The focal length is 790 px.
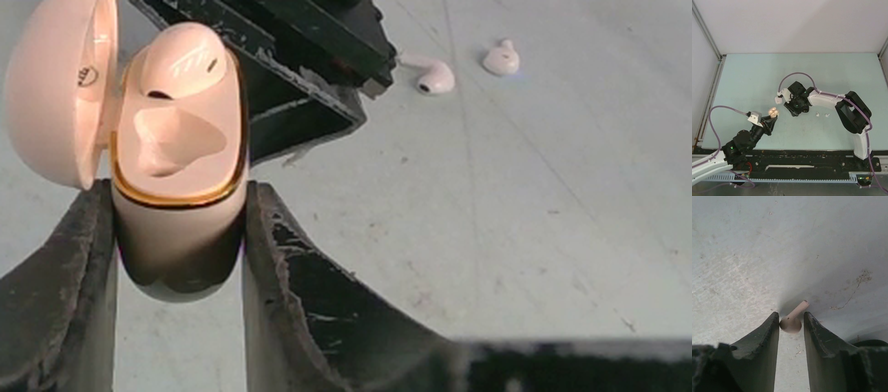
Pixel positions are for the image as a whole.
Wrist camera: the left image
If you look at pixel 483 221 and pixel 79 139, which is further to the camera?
pixel 483 221

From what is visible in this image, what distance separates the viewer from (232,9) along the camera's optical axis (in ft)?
0.77

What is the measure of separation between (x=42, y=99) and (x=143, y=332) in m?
0.19

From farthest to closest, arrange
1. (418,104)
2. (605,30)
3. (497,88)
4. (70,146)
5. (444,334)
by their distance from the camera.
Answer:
(605,30) → (497,88) → (418,104) → (444,334) → (70,146)

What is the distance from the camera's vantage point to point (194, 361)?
286mm

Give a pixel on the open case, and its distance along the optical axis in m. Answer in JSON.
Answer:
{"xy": [173, 236], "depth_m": 0.121}

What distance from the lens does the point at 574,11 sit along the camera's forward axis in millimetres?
502

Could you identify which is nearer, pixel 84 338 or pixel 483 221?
pixel 84 338

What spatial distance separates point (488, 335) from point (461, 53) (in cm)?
16.5

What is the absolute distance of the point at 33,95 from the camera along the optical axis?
111mm

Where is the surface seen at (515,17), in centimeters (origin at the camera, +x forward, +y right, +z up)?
(47.7, 9.8, 10.6)

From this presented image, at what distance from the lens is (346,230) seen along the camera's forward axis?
34.4cm

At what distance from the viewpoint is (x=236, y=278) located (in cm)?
31.0

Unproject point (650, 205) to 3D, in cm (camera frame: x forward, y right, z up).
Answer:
(42.8, 14.9, -0.3)

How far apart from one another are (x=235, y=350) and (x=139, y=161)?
184mm

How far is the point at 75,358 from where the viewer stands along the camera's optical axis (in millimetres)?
78

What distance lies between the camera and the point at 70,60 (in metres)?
0.11

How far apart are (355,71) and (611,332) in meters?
0.18
